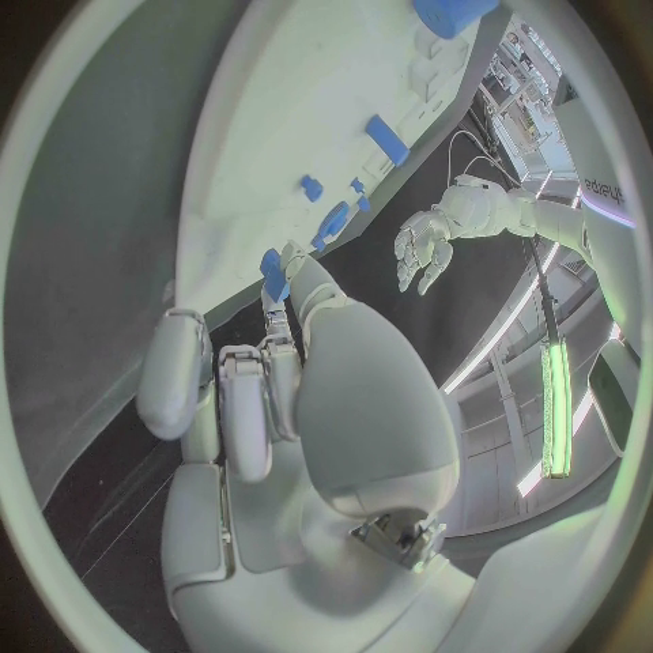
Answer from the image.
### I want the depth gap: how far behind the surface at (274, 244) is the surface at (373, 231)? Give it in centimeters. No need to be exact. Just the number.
84

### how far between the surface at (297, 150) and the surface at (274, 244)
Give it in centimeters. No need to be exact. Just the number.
12

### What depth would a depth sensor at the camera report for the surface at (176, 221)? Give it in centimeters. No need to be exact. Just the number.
7

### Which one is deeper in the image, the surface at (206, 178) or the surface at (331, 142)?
surface at (331, 142)

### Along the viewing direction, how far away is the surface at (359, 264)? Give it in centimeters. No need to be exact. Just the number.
111

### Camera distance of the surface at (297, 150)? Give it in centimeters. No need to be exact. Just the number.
9

